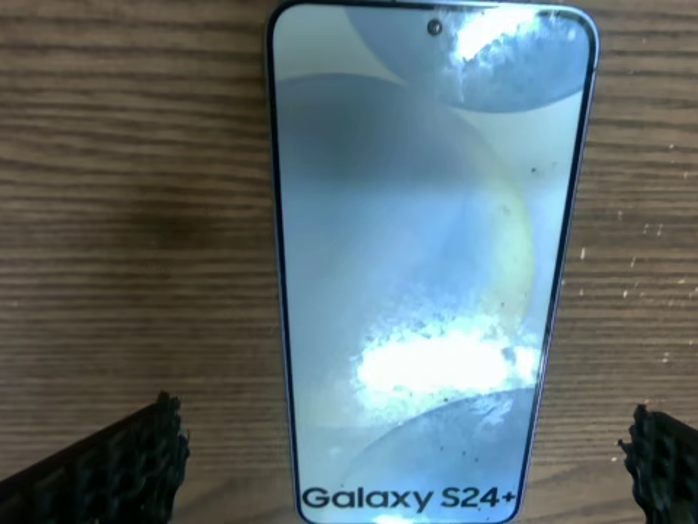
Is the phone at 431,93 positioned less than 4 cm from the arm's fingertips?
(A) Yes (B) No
B
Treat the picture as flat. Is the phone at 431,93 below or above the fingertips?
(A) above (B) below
A
